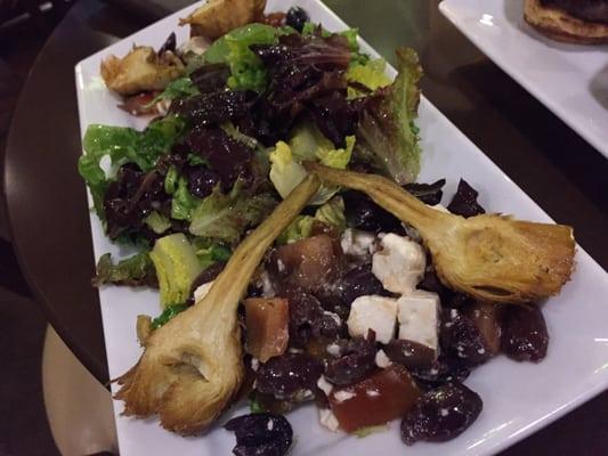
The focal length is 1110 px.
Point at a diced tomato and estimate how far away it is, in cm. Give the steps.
Location: (374, 399)
Edge pixels: (334, 414), (415, 383)
Span in pixels = sqrt((415 - 334)**2 + (414 - 383)**2) = 87 px
Actual span ~ 2.6 cm
Depth = focal length * actual span / span in pixels = 1110 * 2.6 / 87 = 33.2 cm
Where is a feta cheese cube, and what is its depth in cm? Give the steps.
Location: (399, 263)
Edge pixels: (394, 234), (403, 293)
Span in pixels = sqrt((403 - 394)**2 + (293 - 234)**2) = 60 px
Actual span ~ 1.9 cm
Depth = focal length * actual span / span in pixels = 1110 * 1.9 / 60 = 35.1 cm
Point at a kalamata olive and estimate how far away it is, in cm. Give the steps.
Location: (440, 414)
Edge pixels: (402, 434), (478, 396)
Span in pixels = sqrt((478 - 402)**2 + (434 - 396)**2) = 85 px
Actual span ~ 2.5 cm
Depth = focal length * actual span / span in pixels = 1110 * 2.5 / 85 = 32.6 cm
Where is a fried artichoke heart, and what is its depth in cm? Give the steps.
Location: (477, 243)
Edge pixels: (308, 168), (564, 282)
Span in pixels = sqrt((564 - 308)**2 + (282 - 168)**2) = 280 px
Actual span ~ 8.6 cm
Depth = focal length * actual span / span in pixels = 1110 * 8.6 / 280 = 34.1 cm
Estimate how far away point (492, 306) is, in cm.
34.6
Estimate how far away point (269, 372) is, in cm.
34.5
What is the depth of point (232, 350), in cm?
34.8
